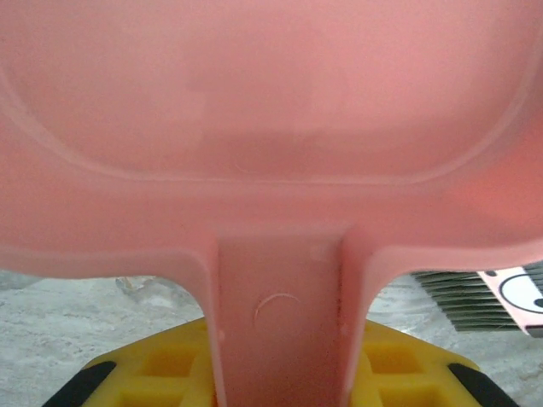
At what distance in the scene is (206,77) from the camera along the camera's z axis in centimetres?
7.5

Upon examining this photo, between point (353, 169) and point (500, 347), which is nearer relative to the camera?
point (353, 169)

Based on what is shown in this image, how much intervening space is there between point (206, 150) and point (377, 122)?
41mm

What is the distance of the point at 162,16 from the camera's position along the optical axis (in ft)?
0.232

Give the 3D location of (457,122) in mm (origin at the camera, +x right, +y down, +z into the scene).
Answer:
(44, -19, 78)

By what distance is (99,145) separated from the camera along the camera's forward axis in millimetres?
79

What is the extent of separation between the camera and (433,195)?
0.072 metres

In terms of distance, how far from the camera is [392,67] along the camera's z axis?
0.246 ft

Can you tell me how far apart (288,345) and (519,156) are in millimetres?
64

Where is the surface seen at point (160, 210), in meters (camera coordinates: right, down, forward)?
(-0.021, 0.001, 0.063)

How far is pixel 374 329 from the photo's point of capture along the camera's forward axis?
73 millimetres

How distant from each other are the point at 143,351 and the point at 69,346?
0.242 metres

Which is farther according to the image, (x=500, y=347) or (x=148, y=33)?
(x=500, y=347)

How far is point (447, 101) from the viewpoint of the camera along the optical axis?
0.252ft

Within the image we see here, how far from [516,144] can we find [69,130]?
10.2 cm

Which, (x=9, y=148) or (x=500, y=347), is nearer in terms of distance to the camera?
(x=9, y=148)

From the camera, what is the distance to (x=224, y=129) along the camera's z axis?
78 millimetres

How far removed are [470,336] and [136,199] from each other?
36.8 cm

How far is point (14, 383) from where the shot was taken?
0.246m

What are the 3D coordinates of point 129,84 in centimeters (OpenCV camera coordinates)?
(-3.2, -2.7, 7.5)
